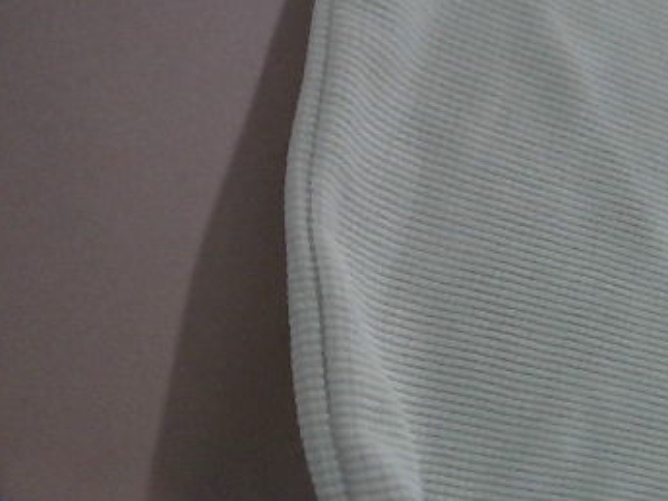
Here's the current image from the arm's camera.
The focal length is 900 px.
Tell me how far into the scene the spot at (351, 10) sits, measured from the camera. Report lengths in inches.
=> 7.5 in
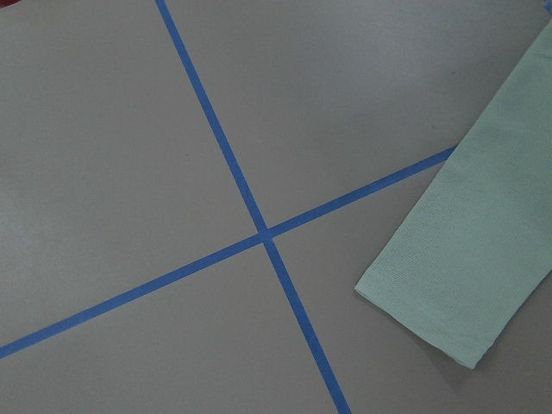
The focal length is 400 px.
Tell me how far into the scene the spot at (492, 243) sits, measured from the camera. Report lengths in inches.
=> 14.7 in
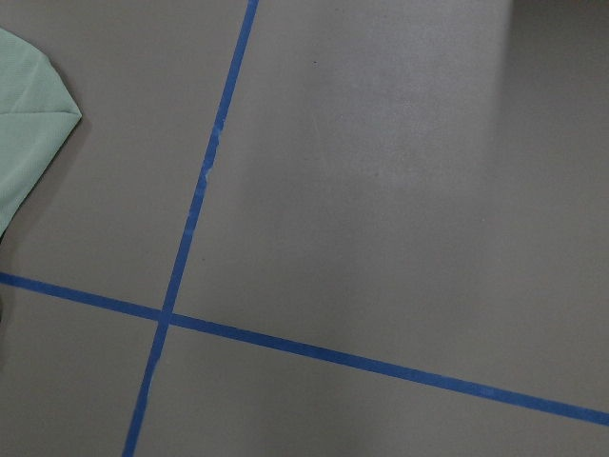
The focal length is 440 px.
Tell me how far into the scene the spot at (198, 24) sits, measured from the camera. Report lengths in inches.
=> 17.3 in
